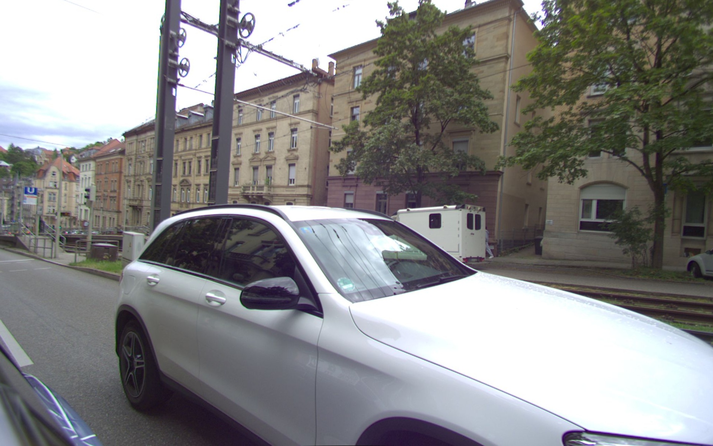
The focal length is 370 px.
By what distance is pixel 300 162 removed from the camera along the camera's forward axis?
34.6m

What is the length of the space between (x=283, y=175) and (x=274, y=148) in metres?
3.26

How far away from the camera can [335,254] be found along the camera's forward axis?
3.59m

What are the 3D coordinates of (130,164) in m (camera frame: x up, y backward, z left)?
(9.66, -64.09, 38.08)

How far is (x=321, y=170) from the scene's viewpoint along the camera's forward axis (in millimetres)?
35153

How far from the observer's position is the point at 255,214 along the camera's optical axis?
3.88m

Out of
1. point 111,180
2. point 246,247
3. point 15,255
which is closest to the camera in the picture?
point 246,247

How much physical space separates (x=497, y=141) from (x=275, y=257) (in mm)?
21400

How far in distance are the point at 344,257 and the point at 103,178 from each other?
8659 centimetres

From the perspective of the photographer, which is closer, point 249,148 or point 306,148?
point 306,148

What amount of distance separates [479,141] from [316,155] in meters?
15.9

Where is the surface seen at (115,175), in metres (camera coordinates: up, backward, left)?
(8.44, -69.39, 44.12)

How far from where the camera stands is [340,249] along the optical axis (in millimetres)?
3631

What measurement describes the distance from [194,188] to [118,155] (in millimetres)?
31632

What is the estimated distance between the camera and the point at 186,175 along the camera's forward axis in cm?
4994

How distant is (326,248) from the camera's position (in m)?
3.69

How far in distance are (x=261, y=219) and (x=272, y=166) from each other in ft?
115

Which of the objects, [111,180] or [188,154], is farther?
[111,180]

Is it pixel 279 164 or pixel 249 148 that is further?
pixel 249 148

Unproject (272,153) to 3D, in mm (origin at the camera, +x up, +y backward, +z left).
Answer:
(6717, -37678, 8003)

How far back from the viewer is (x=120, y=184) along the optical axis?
224ft

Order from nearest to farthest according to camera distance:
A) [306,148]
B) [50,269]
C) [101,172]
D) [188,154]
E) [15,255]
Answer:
[50,269] → [15,255] → [306,148] → [188,154] → [101,172]

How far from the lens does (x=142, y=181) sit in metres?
61.1
